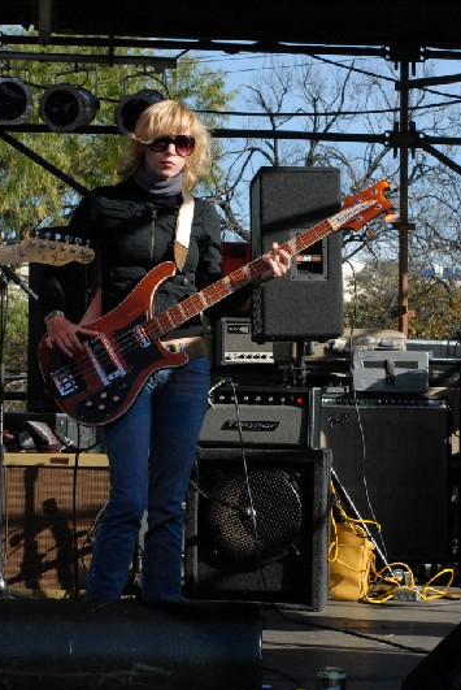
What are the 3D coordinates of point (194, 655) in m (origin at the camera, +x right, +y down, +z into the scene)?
(-0.08, 0.70, 2.73)

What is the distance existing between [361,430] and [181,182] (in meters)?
2.39

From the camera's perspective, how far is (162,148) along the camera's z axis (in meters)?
3.78

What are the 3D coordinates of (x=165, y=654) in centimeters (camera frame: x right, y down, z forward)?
(-15, 70, 273)

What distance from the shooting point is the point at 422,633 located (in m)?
4.61

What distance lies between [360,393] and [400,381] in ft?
0.69

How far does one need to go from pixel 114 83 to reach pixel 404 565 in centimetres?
1898

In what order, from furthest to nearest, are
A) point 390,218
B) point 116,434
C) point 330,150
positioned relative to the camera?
point 330,150
point 390,218
point 116,434

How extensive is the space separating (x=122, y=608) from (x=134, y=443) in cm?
87

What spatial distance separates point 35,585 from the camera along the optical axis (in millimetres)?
5365

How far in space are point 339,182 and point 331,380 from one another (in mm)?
1433

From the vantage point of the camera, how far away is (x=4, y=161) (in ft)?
75.1

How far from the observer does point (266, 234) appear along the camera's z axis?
5143 mm

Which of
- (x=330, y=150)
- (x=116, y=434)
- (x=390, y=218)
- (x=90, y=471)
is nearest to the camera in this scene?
(x=116, y=434)

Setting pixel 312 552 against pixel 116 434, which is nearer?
pixel 116 434

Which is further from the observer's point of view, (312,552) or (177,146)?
(312,552)

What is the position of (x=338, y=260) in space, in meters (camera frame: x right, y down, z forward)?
(0.47, -0.37, 5.22)

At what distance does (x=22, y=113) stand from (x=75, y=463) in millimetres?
3959

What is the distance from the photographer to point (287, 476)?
16.5ft

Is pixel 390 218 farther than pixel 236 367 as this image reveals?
No

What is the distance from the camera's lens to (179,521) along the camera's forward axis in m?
3.79

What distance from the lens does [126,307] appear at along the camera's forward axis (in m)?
3.75

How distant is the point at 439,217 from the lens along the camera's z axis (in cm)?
2469
